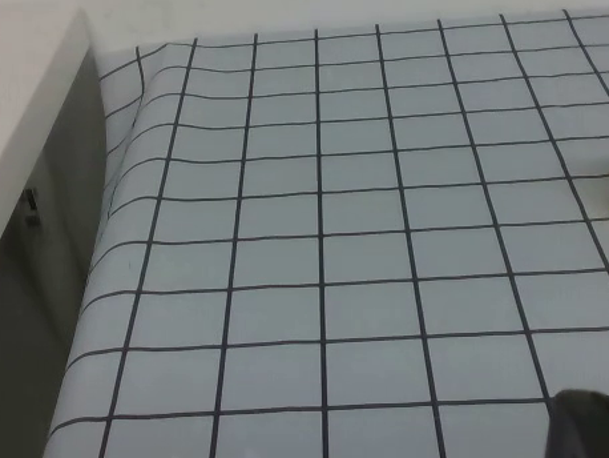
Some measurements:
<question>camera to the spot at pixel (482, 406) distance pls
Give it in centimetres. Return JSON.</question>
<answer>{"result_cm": 39.0}</answer>
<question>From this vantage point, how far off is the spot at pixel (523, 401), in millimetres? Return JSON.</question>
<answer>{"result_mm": 390}</answer>
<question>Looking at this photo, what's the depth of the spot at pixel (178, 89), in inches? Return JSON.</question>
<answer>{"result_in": 26.1}</answer>
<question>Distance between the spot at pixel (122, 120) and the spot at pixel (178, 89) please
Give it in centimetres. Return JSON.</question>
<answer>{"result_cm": 6.8}</answer>
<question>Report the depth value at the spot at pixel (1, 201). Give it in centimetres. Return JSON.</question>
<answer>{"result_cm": 51.8}</answer>
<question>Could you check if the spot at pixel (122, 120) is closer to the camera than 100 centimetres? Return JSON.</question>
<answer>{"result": true}</answer>
